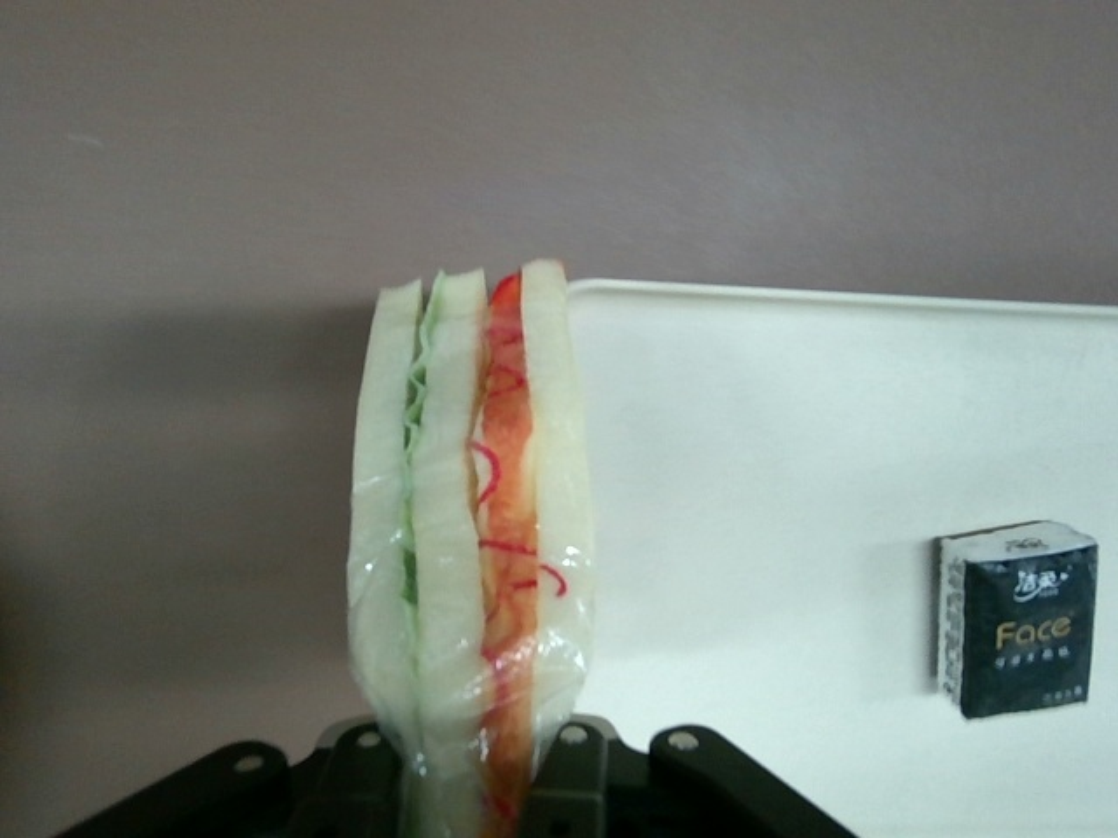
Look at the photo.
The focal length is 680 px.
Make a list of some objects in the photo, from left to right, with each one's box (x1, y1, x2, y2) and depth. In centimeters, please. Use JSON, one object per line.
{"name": "white tray", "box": [569, 279, 1118, 838], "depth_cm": 27.3}
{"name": "black tissue pack", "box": [938, 522, 1097, 719], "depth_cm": 26.6}

